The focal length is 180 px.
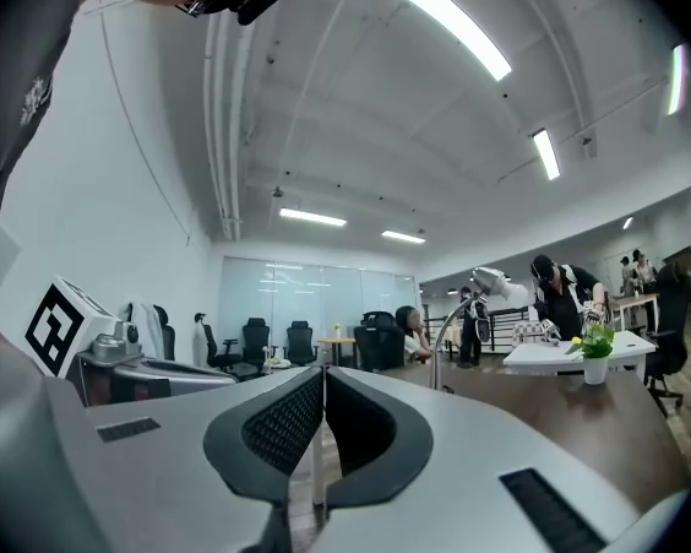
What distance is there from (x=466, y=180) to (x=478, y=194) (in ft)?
2.25

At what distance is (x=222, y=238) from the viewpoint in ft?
10.58

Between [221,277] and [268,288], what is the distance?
96.1 cm

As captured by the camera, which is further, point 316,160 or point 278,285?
point 278,285

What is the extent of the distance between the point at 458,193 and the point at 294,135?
11.617ft

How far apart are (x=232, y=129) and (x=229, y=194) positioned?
1108 mm

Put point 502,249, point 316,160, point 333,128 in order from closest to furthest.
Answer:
point 333,128, point 316,160, point 502,249

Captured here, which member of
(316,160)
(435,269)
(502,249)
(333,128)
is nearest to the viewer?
(333,128)

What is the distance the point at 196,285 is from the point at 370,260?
12.654 feet

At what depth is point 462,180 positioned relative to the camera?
10.521 ft

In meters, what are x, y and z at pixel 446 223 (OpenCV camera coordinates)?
(2.780, -1.426, 4.671)

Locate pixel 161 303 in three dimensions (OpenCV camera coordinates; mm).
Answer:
(-1901, 291, 1392)

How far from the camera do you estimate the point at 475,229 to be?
399.6 cm

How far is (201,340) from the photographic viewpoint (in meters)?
2.61

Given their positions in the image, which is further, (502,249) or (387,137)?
(502,249)

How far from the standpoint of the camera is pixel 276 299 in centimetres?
352.4

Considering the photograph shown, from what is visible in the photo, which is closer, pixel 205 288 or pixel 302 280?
pixel 205 288

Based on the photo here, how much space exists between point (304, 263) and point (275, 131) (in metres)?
2.56

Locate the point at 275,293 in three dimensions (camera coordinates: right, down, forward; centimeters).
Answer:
(-140.9, 34.9, 353.7)

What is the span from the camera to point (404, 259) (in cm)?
538.9

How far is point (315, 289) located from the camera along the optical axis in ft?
12.92

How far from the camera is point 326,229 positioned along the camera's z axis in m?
4.36

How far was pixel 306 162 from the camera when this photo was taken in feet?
9.21
